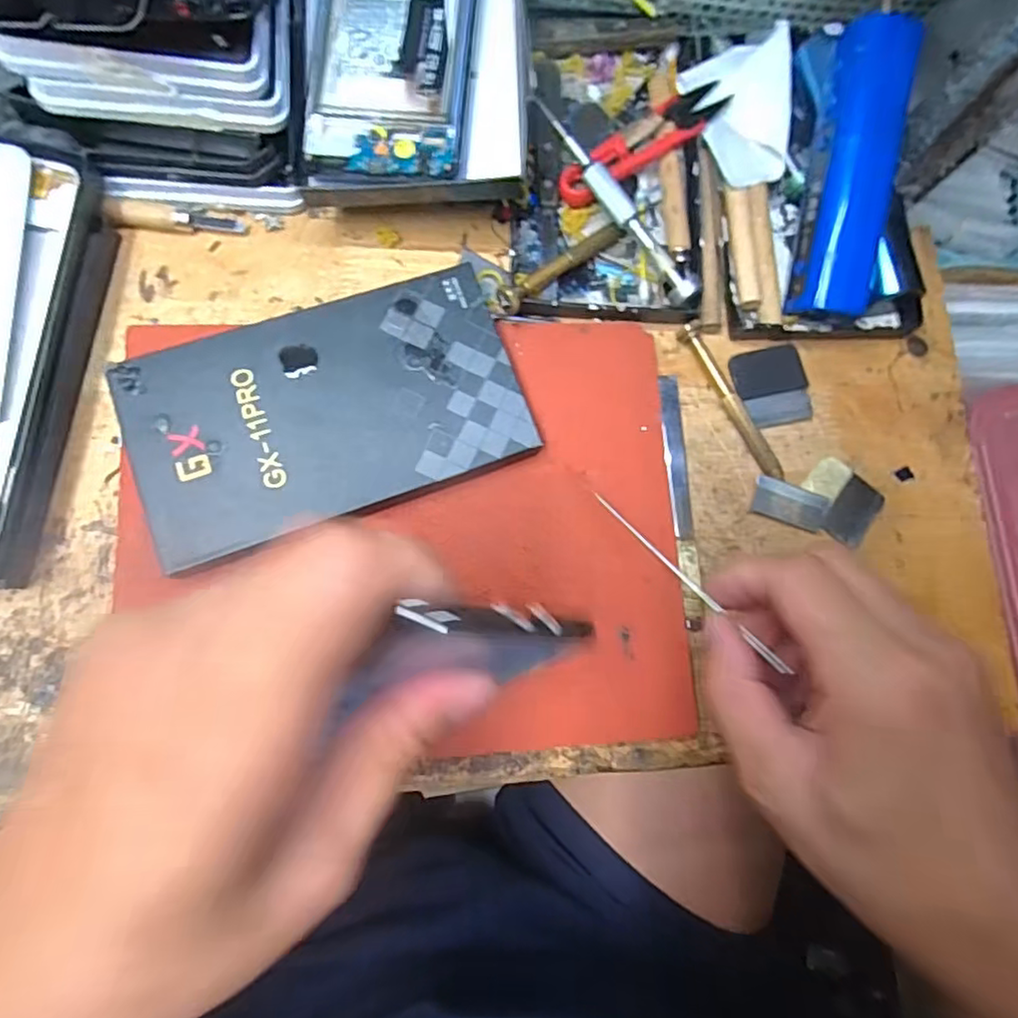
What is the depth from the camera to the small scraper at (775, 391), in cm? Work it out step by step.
Opposite edges: (762, 348), (779, 426)
Physical span across the view ~ 4.2 cm
Apparent span = sqrt((779 - 762)**2 + (426 - 348)**2) = 80 px
Focal length ~ 620 px
Distance from the camera = focal length * physical span / apparent span = 620 * 4.2 / 80 = 32.5 cm
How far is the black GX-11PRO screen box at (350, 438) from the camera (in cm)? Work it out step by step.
Opposite edges: (133, 474), (506, 350)
Physical span across the view ~ 17.7 cm
Apparent span = sqrt((506 - 133)**2 + (474 - 350)**2) = 393 px
Distance from the camera = focal length * physical span / apparent span = 620 * 17.7 / 393 = 27.9 cm
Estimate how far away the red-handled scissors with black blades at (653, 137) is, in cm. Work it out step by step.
Opposite edges: (562, 202), (726, 99)
Physical span across the view ~ 10.1 cm
Apparent span = sqrt((726 - 562)**2 + (202 - 99)**2) = 194 px
Distance from the camera = focal length * physical span / apparent span = 620 * 10.1 / 194 = 32.3 cm
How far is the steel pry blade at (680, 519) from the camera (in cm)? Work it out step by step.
Opposite edges: (666, 375), (695, 631)
Physical span across the view ~ 12.7 cm
Apparent span = sqrt((695 - 666)**2 + (631 - 375)**2) = 258 px
Distance from the camera = focal length * physical span / apparent span = 620 * 12.7 / 258 = 30.5 cm
